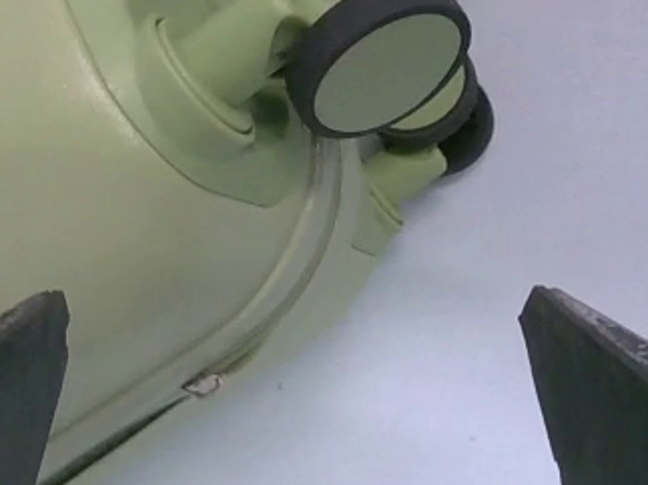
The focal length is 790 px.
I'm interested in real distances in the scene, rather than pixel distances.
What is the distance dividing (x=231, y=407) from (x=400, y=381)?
0.296 ft

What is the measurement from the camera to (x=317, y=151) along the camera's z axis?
0.846 feet

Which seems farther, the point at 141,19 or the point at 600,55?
the point at 600,55

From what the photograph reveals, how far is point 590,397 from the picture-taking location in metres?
0.094

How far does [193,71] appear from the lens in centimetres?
21.1

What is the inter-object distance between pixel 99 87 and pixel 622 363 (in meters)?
0.156

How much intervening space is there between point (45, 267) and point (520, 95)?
243 millimetres

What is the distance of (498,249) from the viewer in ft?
1.194

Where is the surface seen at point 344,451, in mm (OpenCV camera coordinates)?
(10, 99, 385)

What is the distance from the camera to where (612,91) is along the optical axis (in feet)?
1.153

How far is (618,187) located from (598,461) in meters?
0.279

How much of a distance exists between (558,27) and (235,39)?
0.210 metres

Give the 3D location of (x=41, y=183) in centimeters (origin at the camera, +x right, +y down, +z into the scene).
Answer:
(-7.5, -1.6, 20.5)

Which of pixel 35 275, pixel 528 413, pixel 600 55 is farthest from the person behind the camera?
pixel 600 55

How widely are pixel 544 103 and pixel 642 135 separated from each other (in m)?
0.046

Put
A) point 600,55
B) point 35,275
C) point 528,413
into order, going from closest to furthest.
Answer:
1. point 528,413
2. point 35,275
3. point 600,55

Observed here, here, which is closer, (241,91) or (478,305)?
(241,91)

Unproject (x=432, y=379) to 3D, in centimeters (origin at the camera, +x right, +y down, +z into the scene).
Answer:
(5.0, 6.3, 37.1)

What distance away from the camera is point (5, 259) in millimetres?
206

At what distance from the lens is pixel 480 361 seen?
0.364m

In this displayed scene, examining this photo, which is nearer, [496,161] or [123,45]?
[123,45]

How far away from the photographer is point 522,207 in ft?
1.187

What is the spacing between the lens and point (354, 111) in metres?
0.232
